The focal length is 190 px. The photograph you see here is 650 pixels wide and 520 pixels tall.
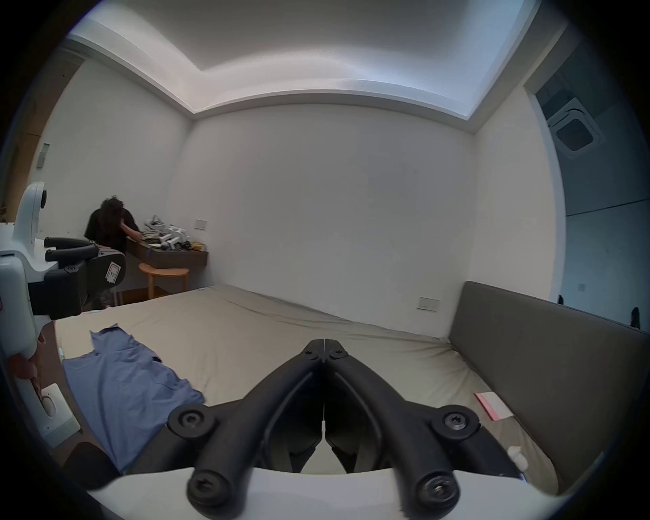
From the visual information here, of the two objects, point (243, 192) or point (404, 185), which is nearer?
point (404, 185)

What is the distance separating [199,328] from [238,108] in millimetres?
2171

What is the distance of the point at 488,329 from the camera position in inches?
31.46

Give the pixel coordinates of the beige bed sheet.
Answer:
(281, 338)

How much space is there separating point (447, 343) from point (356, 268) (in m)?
0.929

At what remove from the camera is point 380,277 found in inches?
54.13

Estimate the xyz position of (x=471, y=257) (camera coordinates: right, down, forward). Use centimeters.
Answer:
(115.1, -2.3, 122.9)

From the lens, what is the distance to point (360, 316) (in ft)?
4.613

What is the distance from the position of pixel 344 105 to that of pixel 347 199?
96.0cm

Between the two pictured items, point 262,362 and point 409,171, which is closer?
point 262,362

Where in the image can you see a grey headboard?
(549, 354)

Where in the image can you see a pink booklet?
(493, 407)

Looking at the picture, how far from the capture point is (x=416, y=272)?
4.338 feet

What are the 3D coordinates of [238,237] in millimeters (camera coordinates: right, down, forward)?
(-770, -206, 1585)

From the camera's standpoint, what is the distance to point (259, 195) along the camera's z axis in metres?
1.537

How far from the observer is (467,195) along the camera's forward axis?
1220mm

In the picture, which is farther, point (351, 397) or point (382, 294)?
point (382, 294)

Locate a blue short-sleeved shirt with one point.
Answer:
(129, 384)

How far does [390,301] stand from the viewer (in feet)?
4.472

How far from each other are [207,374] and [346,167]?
1.557m

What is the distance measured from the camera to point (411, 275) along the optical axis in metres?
1.332
